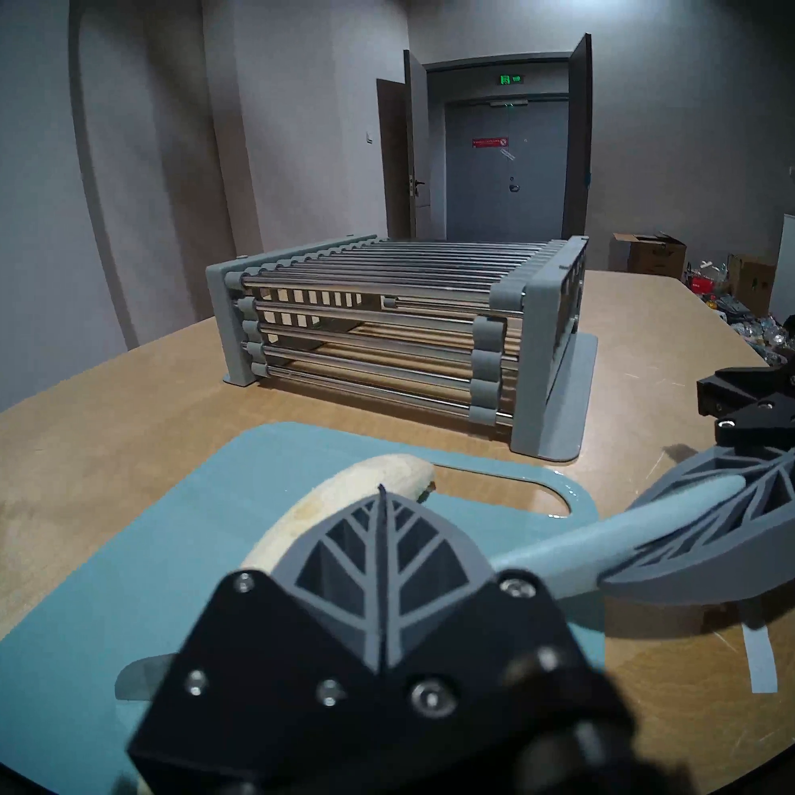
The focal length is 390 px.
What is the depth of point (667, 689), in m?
0.09
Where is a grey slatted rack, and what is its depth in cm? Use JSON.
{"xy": [444, 354], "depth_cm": 20.2}
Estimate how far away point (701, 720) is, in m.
0.08
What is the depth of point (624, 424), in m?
0.22
